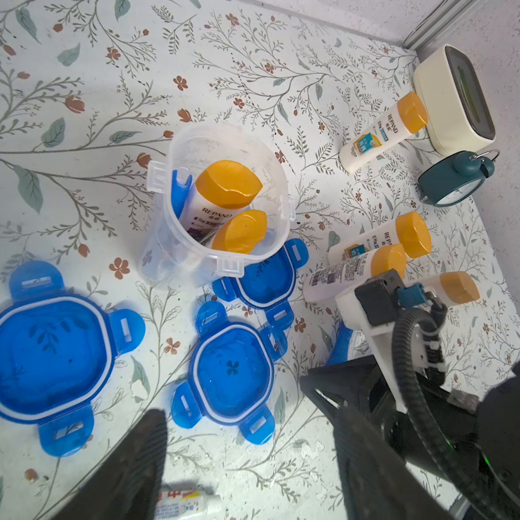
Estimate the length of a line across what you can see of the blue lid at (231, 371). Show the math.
Actual span: about 8.3 cm
Opposite edges: (190, 362), (273, 381)
Span in pixels = sqrt((273 - 190)^2 + (381 - 362)^2) = 85 px
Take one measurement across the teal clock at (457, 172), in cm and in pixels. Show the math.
Actual span: about 7.7 cm
Opposite edges: (447, 156), (471, 194)
Span in pixels = sqrt((471 - 447)^2 + (194 - 156)^2) = 45 px
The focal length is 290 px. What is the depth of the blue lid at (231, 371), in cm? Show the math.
Distance from the camera = focal length * actual span / span in pixels = 290 * 8.3 / 85 = 28.3 cm
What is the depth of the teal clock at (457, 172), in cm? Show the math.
Distance from the camera = focal length * actual span / span in pixels = 290 * 7.7 / 45 = 49.6 cm
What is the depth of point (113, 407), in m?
0.225
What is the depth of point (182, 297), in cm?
27.3
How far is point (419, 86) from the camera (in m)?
0.607
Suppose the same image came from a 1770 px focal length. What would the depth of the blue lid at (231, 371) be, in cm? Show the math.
Distance from the camera = focal length * actual span / span in pixels = 1770 * 8.3 / 85 = 172.8 cm
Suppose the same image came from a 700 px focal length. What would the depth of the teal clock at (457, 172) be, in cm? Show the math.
Distance from the camera = focal length * actual span / span in pixels = 700 * 7.7 / 45 = 119.8 cm
